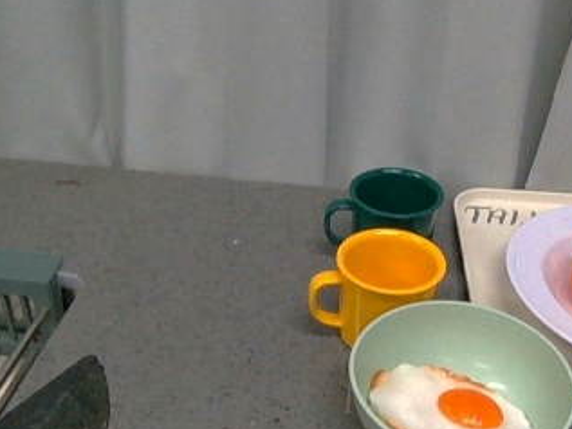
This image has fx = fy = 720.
- From where this photo was taken, how far away is the surface at (397, 94)?
A: 108.7 cm B: 67.4 cm C: 175.3 cm
- B
- Estimate the distance from the camera to the surface at (157, 220).
A: 120.6 cm B: 67.4 cm
- B
- please estimate depth for the surface at (192, 292)
A: 57.8 cm B: 118.7 cm
- A
- Can you tell how far the surface at (228, 399) is from the camera?
A: 13.2 cm B: 47.5 cm C: 25.0 cm D: 90.2 cm
- B
- So how far is the surface at (27, 15) from the surface at (157, 220)?
A: 45.3 cm B: 22.0 cm
- B
